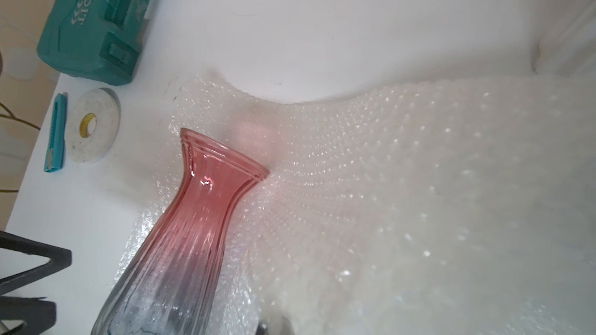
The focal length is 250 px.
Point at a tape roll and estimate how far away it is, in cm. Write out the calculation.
Pixel: (87, 143)
Edges: (76, 161), (107, 92)
Apparent size = sqrt((107 - 76)^2 + (161 - 92)^2) = 76 px
Real size: about 12.3 cm
Depth = focal length * real size / apparent size = 250 * 12.3 / 76 = 40.5 cm
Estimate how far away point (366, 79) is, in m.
0.268
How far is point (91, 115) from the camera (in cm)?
43.0
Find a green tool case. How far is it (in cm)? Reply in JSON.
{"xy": [87, 46], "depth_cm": 37.7}
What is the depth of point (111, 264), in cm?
36.0
